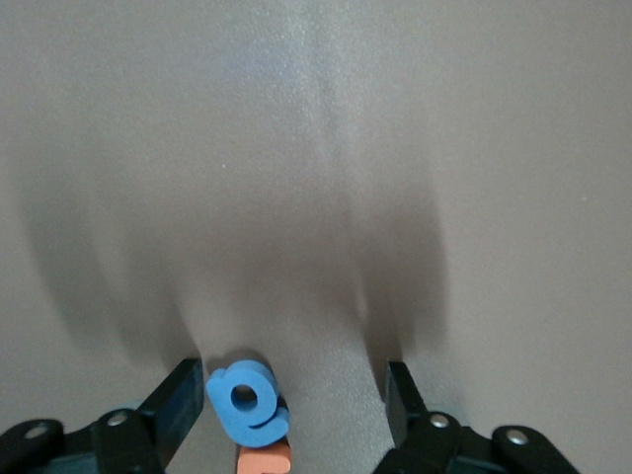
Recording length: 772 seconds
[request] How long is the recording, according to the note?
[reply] 772 seconds
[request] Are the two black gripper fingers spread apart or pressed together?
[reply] The gripper fingers are spread apart.
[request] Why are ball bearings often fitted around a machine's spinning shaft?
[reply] They reduce friction so the shaft can turn smoothly.
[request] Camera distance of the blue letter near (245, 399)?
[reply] 150 millimeters, roughly.
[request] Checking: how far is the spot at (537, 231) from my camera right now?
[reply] It's roughly 143 millimeters from the lens.
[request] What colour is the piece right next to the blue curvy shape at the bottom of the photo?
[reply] Orange
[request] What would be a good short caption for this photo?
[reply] Gripper reaching for colourful shapes
